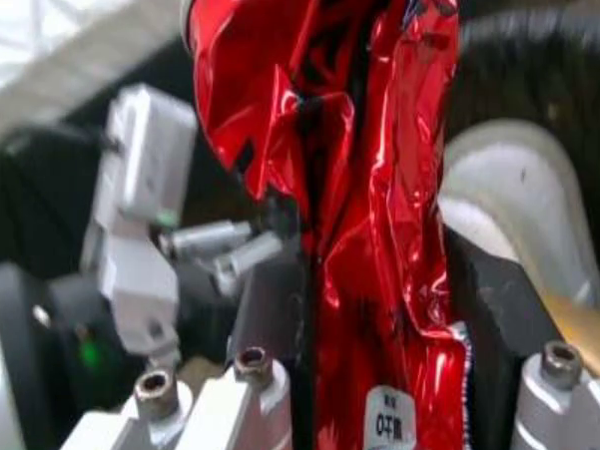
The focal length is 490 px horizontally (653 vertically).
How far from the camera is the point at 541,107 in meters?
0.257

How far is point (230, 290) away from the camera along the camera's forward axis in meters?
0.243

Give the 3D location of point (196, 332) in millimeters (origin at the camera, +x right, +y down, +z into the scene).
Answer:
(-48, 38, 232)

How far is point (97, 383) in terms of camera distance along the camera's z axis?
8.29 inches

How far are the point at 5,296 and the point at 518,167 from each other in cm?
25.0

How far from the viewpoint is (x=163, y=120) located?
0.227m

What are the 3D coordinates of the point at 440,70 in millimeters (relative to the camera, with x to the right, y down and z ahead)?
(32, -26, 109)

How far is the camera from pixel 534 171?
0.851 feet

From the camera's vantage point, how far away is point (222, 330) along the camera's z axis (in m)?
0.240

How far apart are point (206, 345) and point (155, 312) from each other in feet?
0.093

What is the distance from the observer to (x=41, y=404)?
19.6 cm

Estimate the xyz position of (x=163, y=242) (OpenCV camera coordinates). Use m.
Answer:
(-0.066, 0.006, 0.243)

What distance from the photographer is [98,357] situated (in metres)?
0.211

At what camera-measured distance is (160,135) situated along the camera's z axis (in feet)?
0.746
